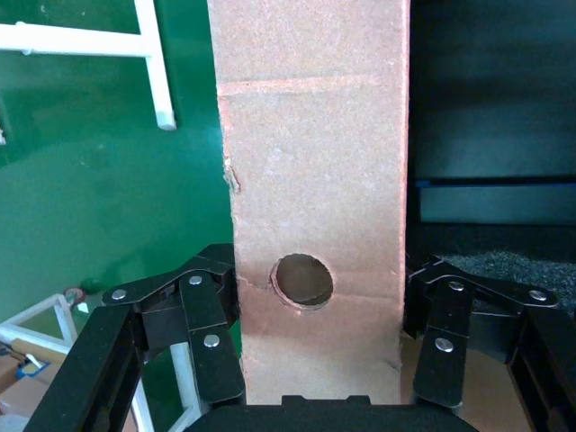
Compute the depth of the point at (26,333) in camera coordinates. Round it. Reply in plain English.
The point at (26,333) is at a depth of 1.40m.
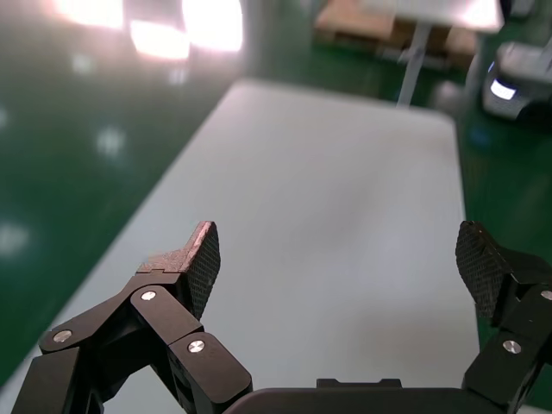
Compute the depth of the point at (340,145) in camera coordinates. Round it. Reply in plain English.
The point at (340,145) is at a depth of 0.82m.
